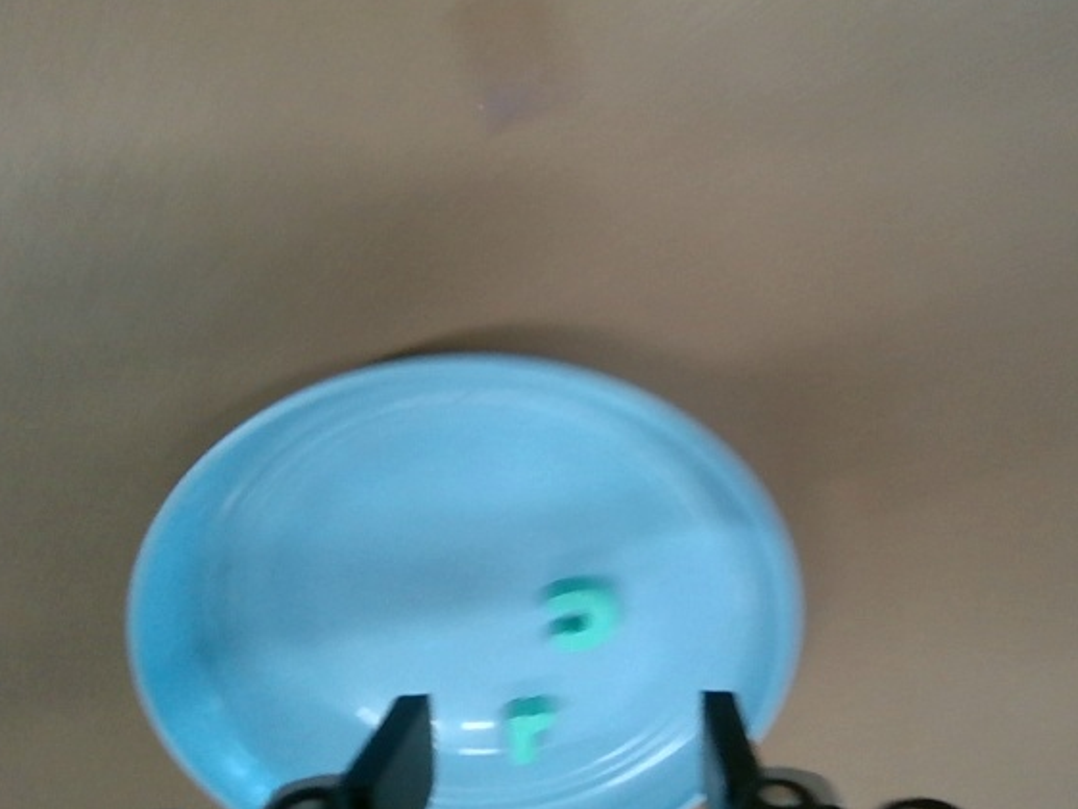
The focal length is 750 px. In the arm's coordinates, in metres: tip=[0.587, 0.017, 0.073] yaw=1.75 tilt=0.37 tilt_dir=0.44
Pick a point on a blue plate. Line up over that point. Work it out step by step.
Blue plate: pixel (508, 537)
Spot straight below the gripper: (555, 541)
Error right in the image: about -0.015 m
Error up in the image: about 0.003 m
Image right, in the arm's axes = (cos(yaw), sin(yaw)) = (cos(1.75), sin(1.75)) = (-0.178, 0.984)
Image up, in the arm's axes = (-sin(yaw), cos(yaw)) = (-0.984, -0.178)
Move = error right * image right + error up * image up = -0.015 * (-0.178, 0.984) + 0.003 * (-0.984, -0.178) = (0.000, -0.015) m
Goal = tip + move = (0.587, 0.017) + (0.000, -0.015) = (0.587, 0.002) m
Distance to move = sqrt(0.000^2 + (-0.015)^2) = 0.015 m
Lined up before the move (within 0.02 m)? 0.015 < 0.02, so yes
